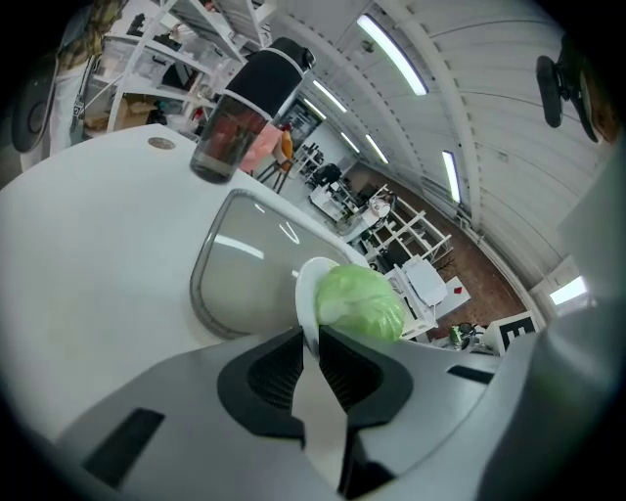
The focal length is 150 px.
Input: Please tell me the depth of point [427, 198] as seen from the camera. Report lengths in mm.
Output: Roughly 3498 mm from the viewpoint.
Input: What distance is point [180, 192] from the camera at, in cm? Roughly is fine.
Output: Around 15 cm.
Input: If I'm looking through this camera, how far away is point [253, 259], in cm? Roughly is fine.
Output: Close to 18 cm.
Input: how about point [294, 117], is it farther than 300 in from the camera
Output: nope
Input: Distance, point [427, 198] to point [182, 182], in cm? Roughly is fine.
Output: Straight line: 508 cm.
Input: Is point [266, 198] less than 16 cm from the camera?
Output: nope
